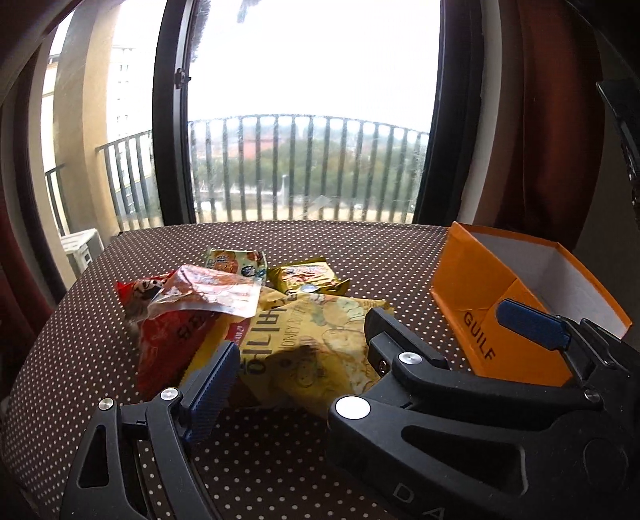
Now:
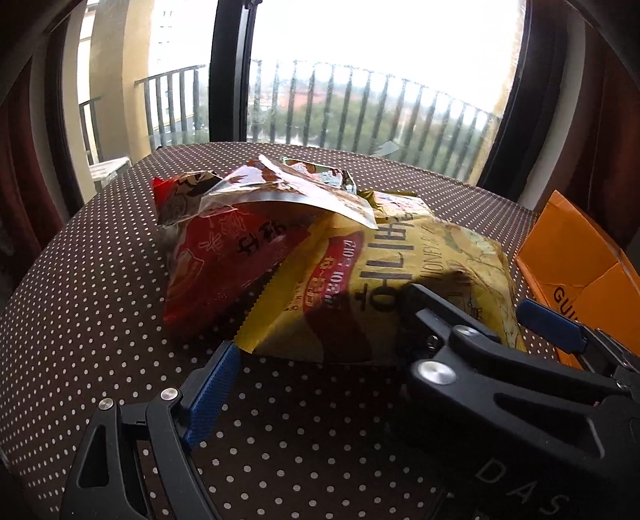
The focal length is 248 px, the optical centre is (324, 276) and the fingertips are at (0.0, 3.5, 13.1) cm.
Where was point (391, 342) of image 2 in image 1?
[267, 394]
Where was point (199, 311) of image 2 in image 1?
[160, 381]
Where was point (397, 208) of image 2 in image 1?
[298, 280]
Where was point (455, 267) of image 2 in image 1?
[305, 341]
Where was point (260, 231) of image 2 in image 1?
[190, 322]
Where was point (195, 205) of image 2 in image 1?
[146, 308]
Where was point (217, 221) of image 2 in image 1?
[160, 320]
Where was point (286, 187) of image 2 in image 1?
[193, 297]
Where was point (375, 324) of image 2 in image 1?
[255, 382]
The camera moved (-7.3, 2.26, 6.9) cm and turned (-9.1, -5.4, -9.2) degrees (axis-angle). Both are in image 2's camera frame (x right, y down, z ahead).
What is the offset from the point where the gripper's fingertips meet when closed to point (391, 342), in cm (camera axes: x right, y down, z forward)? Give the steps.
Same point in image 1: (267, 394)
Lens distortion: too large to triangulate
Depth ≈ 11.6 cm
Right of the camera ≈ 3.3 cm
Down from the camera ≈ 3.3 cm
From the fingertips = (right, down, depth) - fingertips = (3.3, 3.3, 11.6) - (0.0, 3.5, 13.1) = (3.3, -0.2, -1.5) cm
If I closed now, would that point be between the fingertips? maybe
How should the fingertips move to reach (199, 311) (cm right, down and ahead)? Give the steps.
Same point in image 1: (160, 381)
Lens distortion: too large to triangulate
Depth ≈ 13.7 cm
Right of the camera ≈ -7.7 cm
Down from the camera ≈ 2.2 cm
From the fingertips = (right, down, depth) - fingertips = (-7.7, 2.2, 13.7) - (0.0, 3.5, 13.1) = (-7.7, -1.3, 0.6) cm
If I closed now, would that point be between the fingertips? no
